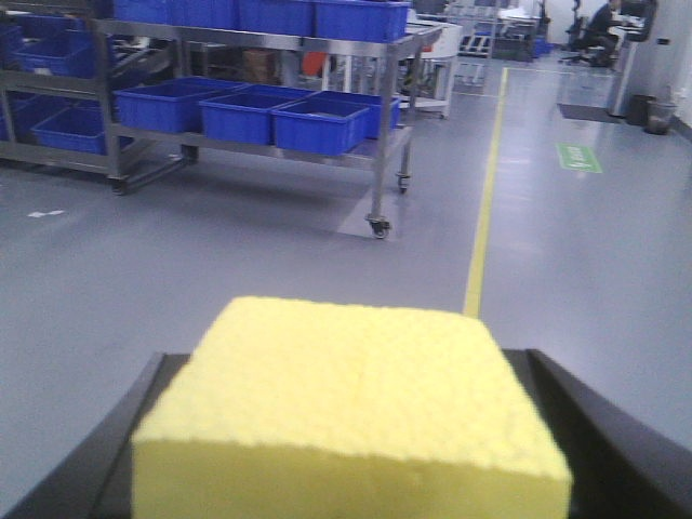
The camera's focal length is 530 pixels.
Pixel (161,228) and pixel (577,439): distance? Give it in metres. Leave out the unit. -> 2.56
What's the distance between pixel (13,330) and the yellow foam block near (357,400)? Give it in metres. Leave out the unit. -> 1.99
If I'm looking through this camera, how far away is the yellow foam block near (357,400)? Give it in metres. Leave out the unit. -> 0.08
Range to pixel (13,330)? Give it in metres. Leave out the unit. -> 1.73
